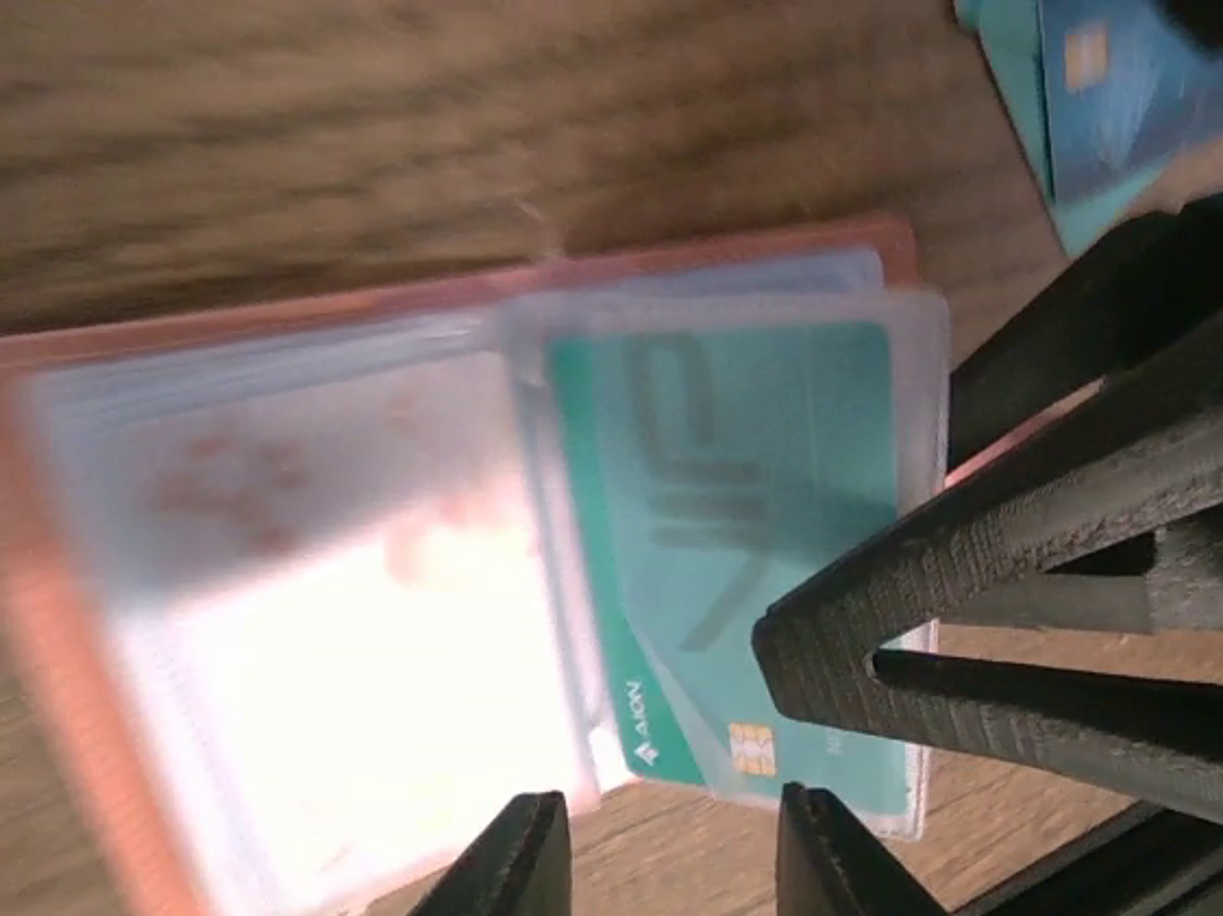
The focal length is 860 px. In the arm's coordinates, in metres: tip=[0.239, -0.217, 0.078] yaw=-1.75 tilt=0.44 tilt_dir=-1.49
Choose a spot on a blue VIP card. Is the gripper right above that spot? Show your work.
Blue VIP card: pixel (1132, 96)
Going straight down, the gripper lands at: (531, 635)
Offset right in the image ≈ 0.139 m
Offset up in the image ≈ 0.092 m
Image right, in the arm's axes = (cos(yaw), sin(yaw)) = (cos(-1.75), sin(-1.75)) = (-0.178, -0.984)
Image up, in the arm's axes = (-sin(yaw), cos(yaw)) = (0.984, -0.178)
Move = offset right × image right + offset up × image up = 0.139 × (-0.178, -0.984) + 0.092 × (0.984, -0.178) = (0.066, -0.153) m
Target = tip + move = (0.239, -0.217) + (0.066, -0.153) = (0.305, -0.370) m
Length of the move = √(0.066² + (-0.153)²) = 0.167 m
Lined up (within 0.02 m)? 0.167 ≥ 0.02, so no
